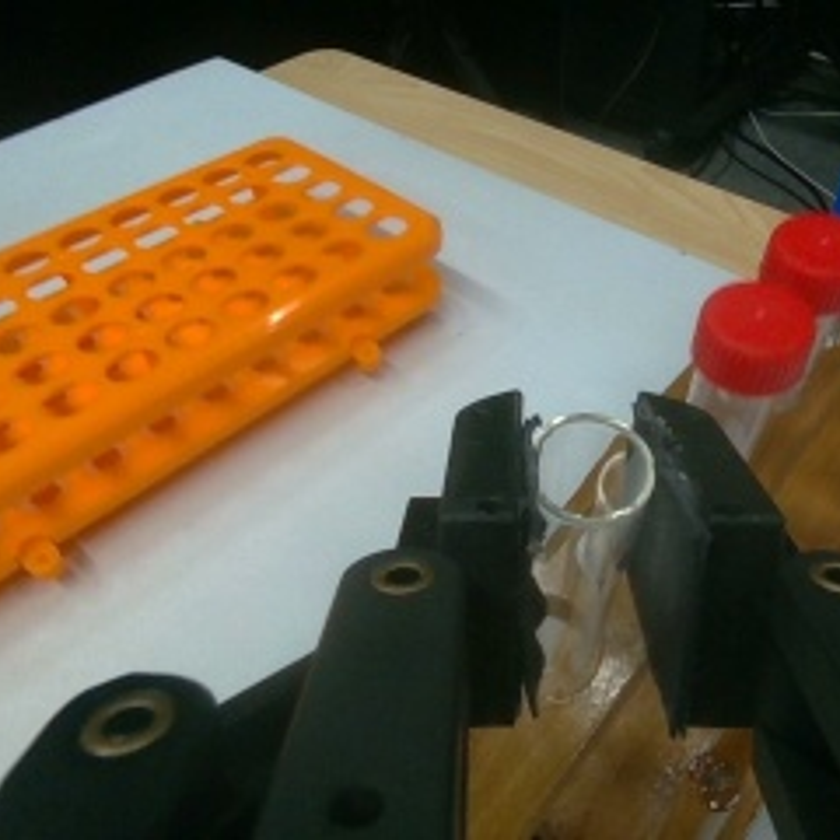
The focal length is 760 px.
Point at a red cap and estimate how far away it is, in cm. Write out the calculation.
Position in the image: (754, 330)
Edges: (694, 339), (813, 339)
Size in pixels = 813 - 694 = 119 px
Actual size ≈ 2.0 cm
Depth = focal length · actual size / size in pixels = 760 · 2.0 / 119 = 12.8 cm
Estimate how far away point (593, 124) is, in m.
1.596
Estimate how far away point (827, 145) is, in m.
1.715
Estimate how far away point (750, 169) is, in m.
1.655
